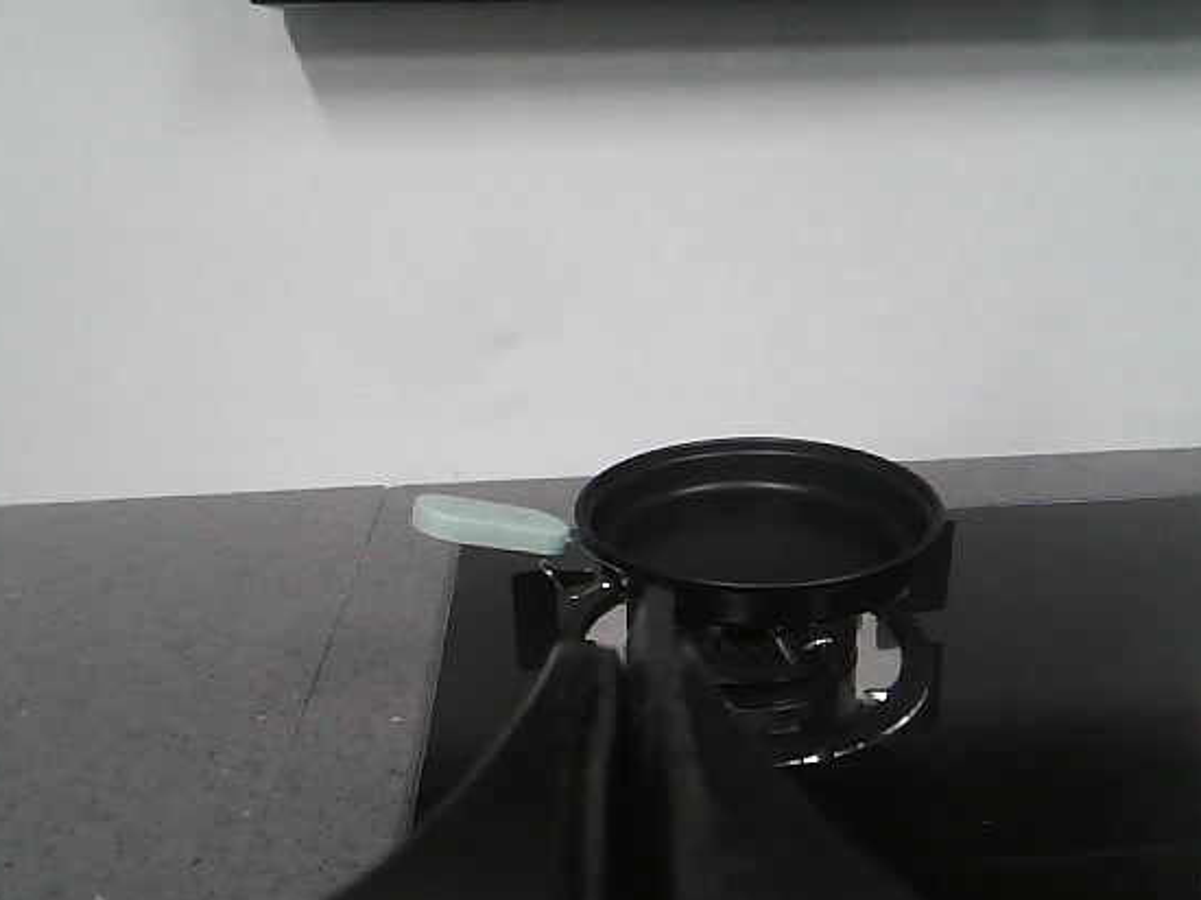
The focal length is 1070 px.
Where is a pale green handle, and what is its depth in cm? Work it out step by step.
Location: (470, 523)
Edges: (413, 512), (568, 538)
Size in the image = sqrt((568 - 413)**2 + (538 - 512)**2) = 157 px
Real size ~ 6.3 cm
Depth = focal length * real size / size in the image = 1070 * 6.3 / 157 = 42.9 cm
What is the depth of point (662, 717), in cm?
10.1
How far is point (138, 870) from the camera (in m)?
0.41
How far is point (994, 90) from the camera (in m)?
0.69
